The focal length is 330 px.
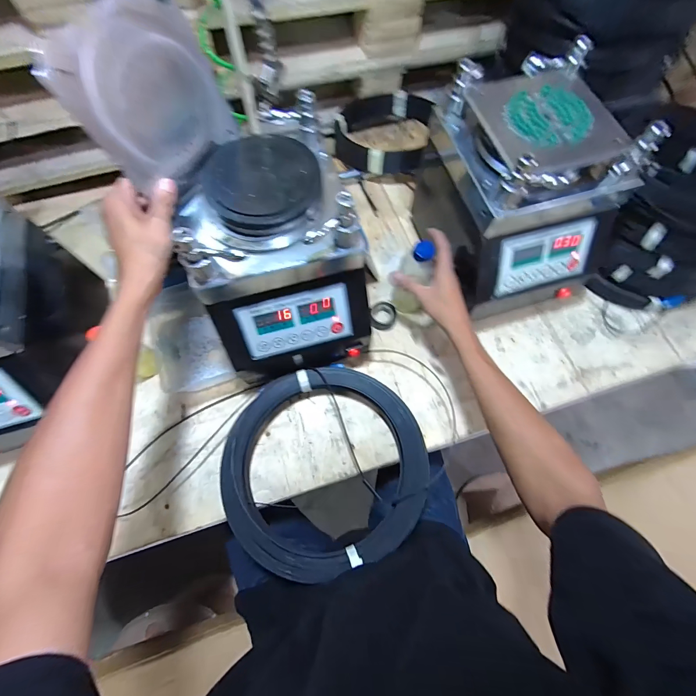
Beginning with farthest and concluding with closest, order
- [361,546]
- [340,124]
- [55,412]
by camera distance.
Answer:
1. [340,124]
2. [361,546]
3. [55,412]

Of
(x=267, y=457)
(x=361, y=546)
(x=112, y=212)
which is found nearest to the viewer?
(x=112, y=212)

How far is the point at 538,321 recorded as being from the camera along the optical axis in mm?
638

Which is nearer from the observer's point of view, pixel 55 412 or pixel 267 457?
pixel 55 412

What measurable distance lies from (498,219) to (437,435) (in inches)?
13.64

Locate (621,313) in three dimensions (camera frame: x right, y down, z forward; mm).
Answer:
(535, -68, 642)

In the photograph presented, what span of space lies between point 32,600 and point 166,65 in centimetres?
49.1

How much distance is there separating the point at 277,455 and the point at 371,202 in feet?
1.82

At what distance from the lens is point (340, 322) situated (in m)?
0.48

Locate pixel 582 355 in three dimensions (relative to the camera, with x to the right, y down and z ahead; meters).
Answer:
(0.438, 0.015, 0.611)

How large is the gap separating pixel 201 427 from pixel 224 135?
1.465 ft

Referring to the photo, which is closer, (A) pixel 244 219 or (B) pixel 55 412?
(B) pixel 55 412

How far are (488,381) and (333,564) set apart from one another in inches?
13.12

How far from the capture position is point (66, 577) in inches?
8.94

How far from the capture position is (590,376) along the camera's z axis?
59.9cm

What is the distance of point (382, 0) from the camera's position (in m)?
0.66

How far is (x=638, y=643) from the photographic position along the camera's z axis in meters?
0.19

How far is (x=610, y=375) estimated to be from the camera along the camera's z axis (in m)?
0.60

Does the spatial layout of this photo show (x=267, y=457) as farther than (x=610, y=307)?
No

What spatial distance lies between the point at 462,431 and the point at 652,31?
29.87 inches

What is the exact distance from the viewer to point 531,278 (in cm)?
52.5

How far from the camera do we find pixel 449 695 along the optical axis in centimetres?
23.3

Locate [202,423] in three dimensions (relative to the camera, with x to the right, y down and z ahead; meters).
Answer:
(-0.251, 0.131, 0.566)
